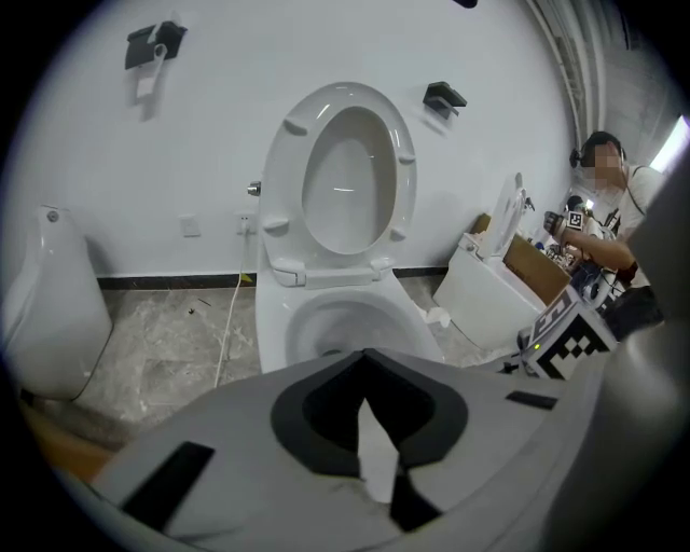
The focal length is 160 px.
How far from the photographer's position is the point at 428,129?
56.1 cm

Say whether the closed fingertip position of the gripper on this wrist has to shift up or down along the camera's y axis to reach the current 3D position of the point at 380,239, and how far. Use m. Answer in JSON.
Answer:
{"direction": "up", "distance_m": 0.132}

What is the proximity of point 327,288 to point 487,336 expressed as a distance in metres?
0.947

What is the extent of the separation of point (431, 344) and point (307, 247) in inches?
13.58

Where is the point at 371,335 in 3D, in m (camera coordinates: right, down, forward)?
(0.047, 0.192, 0.466)

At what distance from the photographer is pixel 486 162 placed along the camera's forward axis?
2.483 ft

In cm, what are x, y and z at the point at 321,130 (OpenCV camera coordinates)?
(-6.2, -25.7, 23.7)

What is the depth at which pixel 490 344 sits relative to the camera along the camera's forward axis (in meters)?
0.744

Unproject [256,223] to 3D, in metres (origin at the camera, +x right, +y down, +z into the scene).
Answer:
(-0.408, -0.199, 0.589)

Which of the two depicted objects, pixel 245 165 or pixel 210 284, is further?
pixel 210 284

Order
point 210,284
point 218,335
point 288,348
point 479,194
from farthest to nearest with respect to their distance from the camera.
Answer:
1. point 479,194
2. point 210,284
3. point 218,335
4. point 288,348

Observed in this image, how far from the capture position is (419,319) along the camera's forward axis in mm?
378

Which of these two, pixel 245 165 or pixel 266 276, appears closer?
pixel 266 276

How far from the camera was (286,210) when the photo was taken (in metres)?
0.278

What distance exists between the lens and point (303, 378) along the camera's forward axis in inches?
2.71

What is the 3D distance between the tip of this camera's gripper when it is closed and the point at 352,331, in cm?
39.8

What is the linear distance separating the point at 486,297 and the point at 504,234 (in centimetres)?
46.6

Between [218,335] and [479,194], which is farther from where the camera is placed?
[479,194]

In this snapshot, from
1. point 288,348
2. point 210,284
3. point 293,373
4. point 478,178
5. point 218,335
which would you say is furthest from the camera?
point 478,178

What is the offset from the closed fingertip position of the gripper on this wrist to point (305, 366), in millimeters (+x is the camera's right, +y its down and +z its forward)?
(-37, 1, -27)

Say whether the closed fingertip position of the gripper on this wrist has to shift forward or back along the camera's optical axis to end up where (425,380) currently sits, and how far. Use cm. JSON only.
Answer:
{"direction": "back", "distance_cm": 4.5}

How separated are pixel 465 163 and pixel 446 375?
111.6 cm

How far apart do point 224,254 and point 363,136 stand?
730mm

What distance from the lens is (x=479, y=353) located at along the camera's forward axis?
0.772m

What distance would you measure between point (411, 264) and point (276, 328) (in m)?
1.054

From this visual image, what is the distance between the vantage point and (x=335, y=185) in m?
0.342

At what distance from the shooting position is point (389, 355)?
0.096 metres
